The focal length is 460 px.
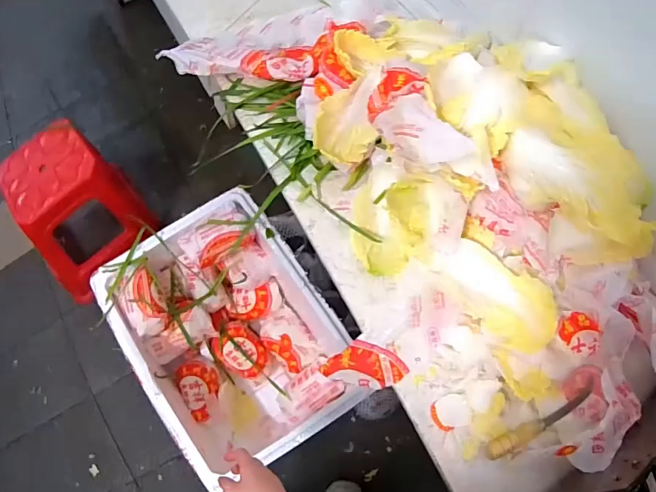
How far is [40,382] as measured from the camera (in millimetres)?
1256

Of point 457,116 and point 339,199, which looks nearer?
point 457,116

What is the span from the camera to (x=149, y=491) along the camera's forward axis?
3.872ft

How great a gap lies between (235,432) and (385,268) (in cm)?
76.1

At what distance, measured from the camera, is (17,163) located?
105.3 cm

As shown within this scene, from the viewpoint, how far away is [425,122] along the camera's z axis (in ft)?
1.647

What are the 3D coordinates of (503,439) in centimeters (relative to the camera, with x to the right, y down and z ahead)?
(24.3, 25.4, 54.5)

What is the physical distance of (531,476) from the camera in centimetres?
54.2

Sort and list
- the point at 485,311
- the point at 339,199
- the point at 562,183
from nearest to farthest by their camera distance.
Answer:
the point at 562,183 < the point at 485,311 < the point at 339,199

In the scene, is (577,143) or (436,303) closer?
(577,143)

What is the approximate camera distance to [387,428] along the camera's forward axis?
130.6 cm

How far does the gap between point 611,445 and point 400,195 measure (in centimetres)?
47.2

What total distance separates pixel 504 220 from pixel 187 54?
56.3 cm

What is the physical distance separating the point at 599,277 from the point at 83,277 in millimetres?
1315

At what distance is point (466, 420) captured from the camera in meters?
0.564

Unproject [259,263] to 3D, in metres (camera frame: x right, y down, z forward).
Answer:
(-0.171, 0.044, 1.142)

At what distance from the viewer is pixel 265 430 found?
1.131 meters

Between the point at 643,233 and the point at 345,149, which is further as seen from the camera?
the point at 345,149

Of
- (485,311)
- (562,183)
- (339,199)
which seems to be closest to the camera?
(562,183)

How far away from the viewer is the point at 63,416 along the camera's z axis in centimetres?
122.7

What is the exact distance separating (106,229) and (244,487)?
112.0cm

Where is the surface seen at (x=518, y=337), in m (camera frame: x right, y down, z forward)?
(0.252, 0.114, 0.556)

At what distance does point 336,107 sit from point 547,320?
1.398 ft
